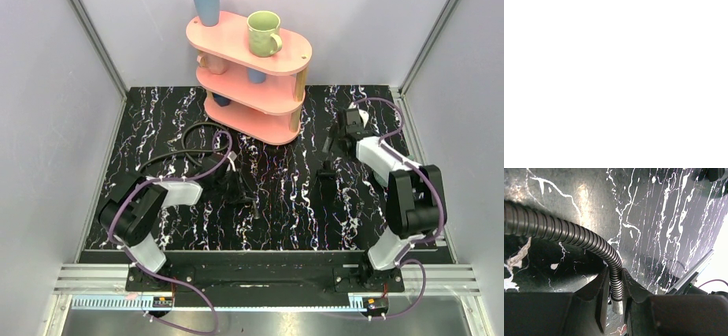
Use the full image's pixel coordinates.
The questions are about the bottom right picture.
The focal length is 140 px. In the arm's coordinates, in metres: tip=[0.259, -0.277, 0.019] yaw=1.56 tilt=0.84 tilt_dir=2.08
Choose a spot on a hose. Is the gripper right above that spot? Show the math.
Hose: at (574, 234)
Spot straight below the gripper: (614, 271)
Offset right in the picture ≈ -0.042 m
Offset up in the picture ≈ 0.052 m
Picture right, in the arm's axes = (cos(yaw), sin(yaw)) = (cos(1.56), sin(1.56)) = (0.011, 1.000)
Picture up, in the arm's axes = (-sin(yaw), cos(yaw)) = (-1.000, 0.011)
Move = offset right × picture right + offset up × picture up = -0.042 × (0.011, 1.000) + 0.052 × (-1.000, 0.011) = (-0.052, -0.041) m
Goal = tip + move = (0.259, -0.277) + (-0.052, -0.041) = (0.207, -0.318) m
Distance to move = √((-0.052)² + (-0.041)²) = 0.066 m
Lined up (within 0.02 m)? 0.066 ≥ 0.02, so no
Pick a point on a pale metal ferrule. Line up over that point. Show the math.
Pale metal ferrule: at (616, 307)
Spot straight below the gripper: (614, 271)
Offset right in the picture ≈ 0.000 m
Offset up in the picture ≈ -0.052 m
Picture right, in the arm's axes = (cos(yaw), sin(yaw)) = (cos(1.56), sin(1.56)) = (0.011, 1.000)
Picture up, in the arm's axes = (-sin(yaw), cos(yaw)) = (-1.000, 0.011)
Move = offset right × picture right + offset up × picture up = 0.000 × (0.011, 1.000) + (-0.052) × (-1.000, 0.011) = (0.052, -0.001) m
Goal = tip + move = (0.259, -0.277) + (0.052, -0.001) = (0.311, -0.278) m
Distance to move = √(0.052² + (-0.001)²) = 0.052 m
Lined up already (within 0.02 m)? 0.052 ≥ 0.02, so no
